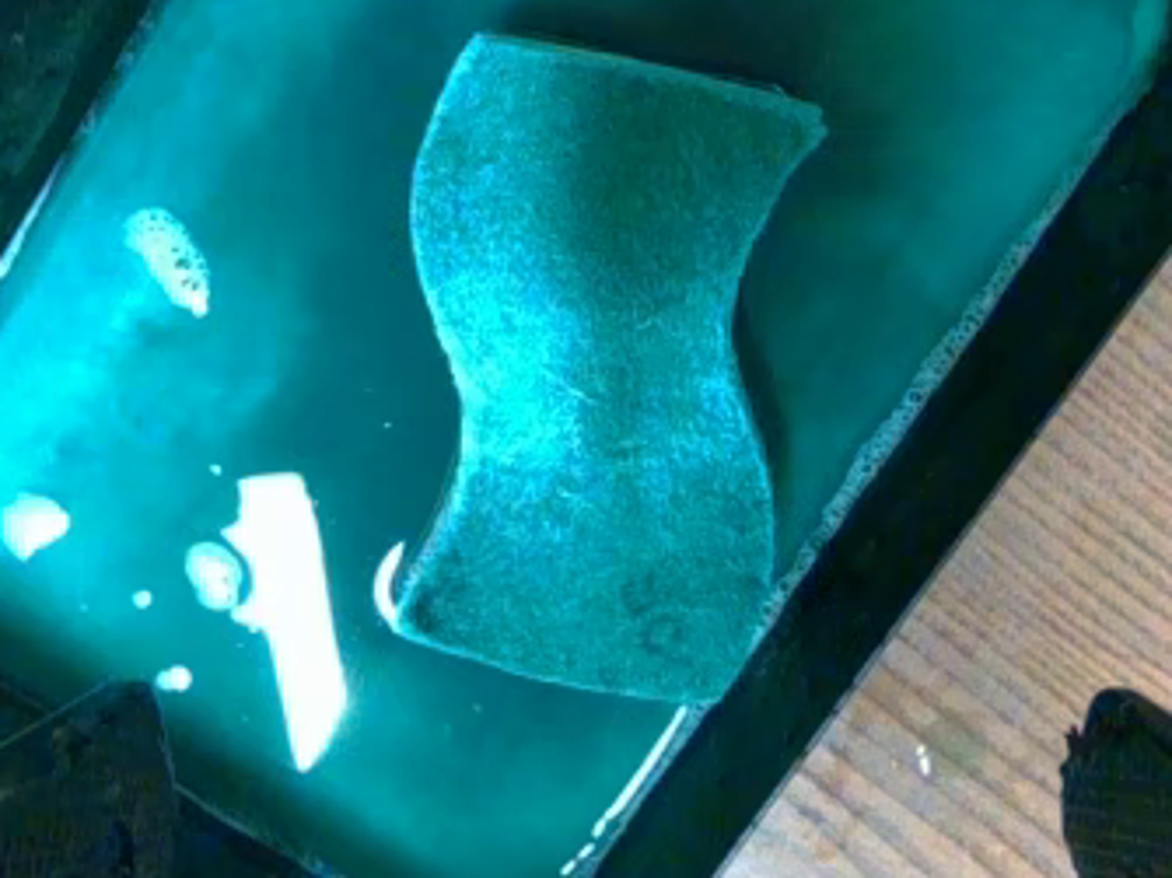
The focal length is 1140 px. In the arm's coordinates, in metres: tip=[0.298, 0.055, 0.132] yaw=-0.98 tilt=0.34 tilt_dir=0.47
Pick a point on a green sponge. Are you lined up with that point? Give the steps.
Green sponge: pixel (596, 365)
Where the gripper would land: (588, 455)
Gap right in the image ≈ 0.001 m
Gap up in the image ≈ 0.016 m
Image right, in the arm's axes = (cos(yaw), sin(yaw)) = (cos(-0.98), sin(-0.98)) = (0.557, -0.830)
Image up, in the arm's axes = (-sin(yaw), cos(yaw)) = (0.830, 0.557)
Move = gap right × image right + gap up × image up = 0.001 × (0.557, -0.830) + 0.016 × (0.830, 0.557) = (0.014, 0.008) m
Goal = tip + move = (0.298, 0.055) + (0.014, 0.008) = (0.312, 0.063) m
Distance to move = √(0.014² + 0.008²) = 0.016 m
Lined up (within 0.02 m)? 0.016 < 0.02, so yes
